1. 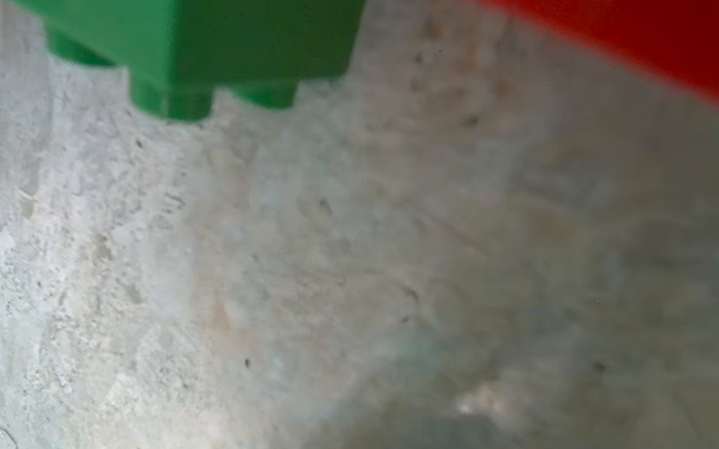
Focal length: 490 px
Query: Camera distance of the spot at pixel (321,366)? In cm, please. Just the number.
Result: 8.6
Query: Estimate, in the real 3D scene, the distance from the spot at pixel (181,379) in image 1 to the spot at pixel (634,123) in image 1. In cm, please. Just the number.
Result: 10.1
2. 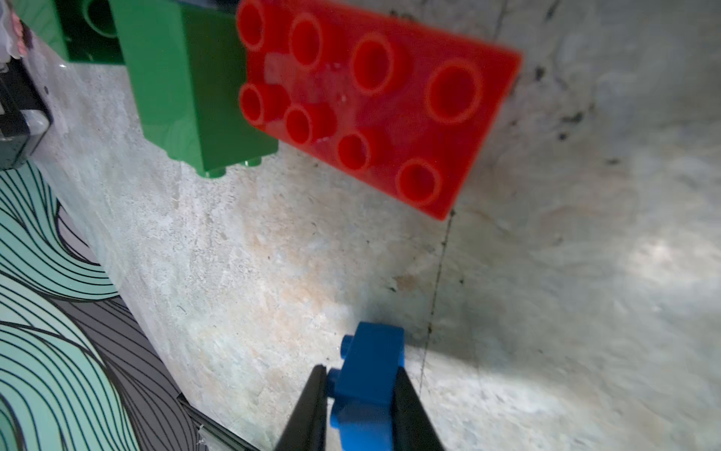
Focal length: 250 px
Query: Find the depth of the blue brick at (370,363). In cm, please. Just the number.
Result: 8.8
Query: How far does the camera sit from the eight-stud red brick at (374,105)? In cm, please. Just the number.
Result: 5.4
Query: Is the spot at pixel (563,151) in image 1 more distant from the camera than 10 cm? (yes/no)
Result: no
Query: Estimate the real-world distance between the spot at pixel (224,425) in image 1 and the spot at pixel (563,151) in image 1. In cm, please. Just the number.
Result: 8.8
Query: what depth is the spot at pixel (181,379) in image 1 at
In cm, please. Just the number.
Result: 11.1
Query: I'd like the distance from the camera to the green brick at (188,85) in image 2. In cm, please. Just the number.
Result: 6.4
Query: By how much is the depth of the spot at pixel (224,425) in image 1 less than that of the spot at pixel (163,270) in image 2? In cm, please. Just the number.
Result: 12.5
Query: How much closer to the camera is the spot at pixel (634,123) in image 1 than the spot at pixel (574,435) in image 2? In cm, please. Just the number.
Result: 2.6
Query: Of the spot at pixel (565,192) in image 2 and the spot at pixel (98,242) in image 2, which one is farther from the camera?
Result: spot at pixel (98,242) in image 2
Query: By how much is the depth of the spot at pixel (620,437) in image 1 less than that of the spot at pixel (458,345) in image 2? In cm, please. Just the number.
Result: 3.0
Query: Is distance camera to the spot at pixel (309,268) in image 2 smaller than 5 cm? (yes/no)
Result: no
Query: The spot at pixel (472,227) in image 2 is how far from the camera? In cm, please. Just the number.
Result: 7.3
